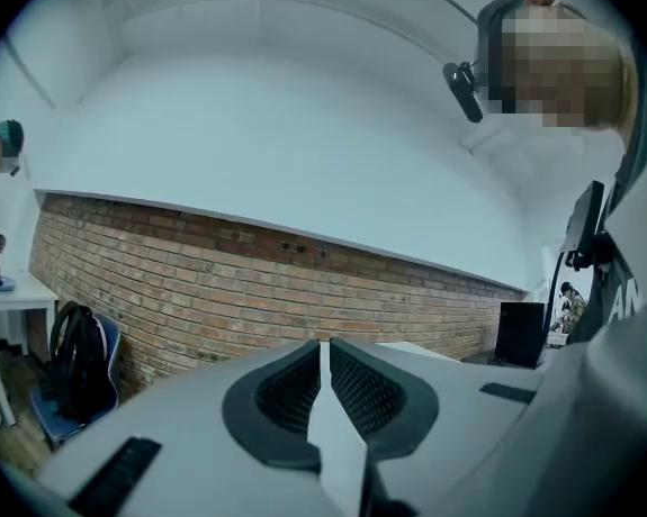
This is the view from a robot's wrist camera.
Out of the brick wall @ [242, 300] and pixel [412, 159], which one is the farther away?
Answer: pixel [412, 159]
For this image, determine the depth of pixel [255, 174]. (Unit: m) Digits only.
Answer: 0.700
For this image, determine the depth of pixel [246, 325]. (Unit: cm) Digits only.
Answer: 71.9
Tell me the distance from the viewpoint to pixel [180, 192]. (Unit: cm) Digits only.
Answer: 58.9
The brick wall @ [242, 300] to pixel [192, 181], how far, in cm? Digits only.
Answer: 59.4
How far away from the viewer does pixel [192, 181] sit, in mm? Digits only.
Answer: 611
